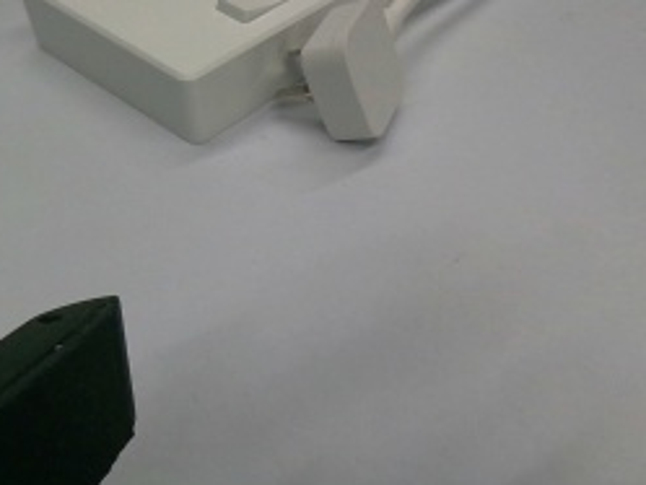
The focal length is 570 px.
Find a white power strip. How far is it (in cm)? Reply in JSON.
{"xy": [195, 58], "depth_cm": 17.2}
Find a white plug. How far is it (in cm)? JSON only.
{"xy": [351, 68], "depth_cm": 16.5}
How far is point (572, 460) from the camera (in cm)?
13.1
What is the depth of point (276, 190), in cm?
17.5
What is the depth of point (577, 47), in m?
0.236
